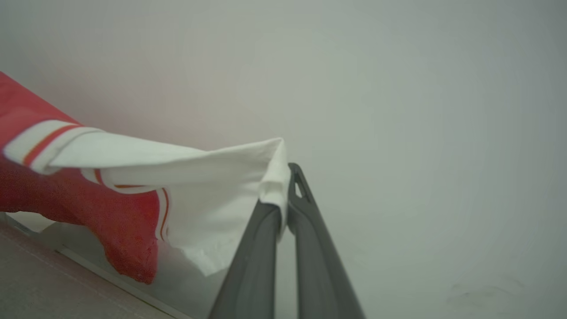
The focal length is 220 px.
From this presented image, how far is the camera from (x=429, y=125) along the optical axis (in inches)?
9.26

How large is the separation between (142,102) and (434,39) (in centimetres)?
33.2

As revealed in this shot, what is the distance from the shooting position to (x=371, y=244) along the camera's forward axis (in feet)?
0.983

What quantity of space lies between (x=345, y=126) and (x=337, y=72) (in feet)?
0.193

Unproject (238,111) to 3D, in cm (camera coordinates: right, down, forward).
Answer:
(-5.3, -5.4, 25.5)

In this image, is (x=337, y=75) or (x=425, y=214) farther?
(x=425, y=214)

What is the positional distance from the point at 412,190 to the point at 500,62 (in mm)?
159

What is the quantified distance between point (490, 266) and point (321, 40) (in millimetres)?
379

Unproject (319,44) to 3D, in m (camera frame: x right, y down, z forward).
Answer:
(0.037, -0.116, 0.221)

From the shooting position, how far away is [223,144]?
0.272m

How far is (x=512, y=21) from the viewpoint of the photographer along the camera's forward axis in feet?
0.630

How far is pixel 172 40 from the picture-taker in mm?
236

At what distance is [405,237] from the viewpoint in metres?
0.289

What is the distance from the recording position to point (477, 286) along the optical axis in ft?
0.996

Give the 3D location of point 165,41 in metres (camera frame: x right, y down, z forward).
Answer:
(-0.132, -0.129, 0.237)

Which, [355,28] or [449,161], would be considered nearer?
[355,28]

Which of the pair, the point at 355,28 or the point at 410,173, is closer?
the point at 355,28

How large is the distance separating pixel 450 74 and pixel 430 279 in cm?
28.3

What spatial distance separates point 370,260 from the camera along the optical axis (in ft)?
1.016

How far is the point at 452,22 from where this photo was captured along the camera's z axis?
200 mm

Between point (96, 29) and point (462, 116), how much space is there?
1.396 feet
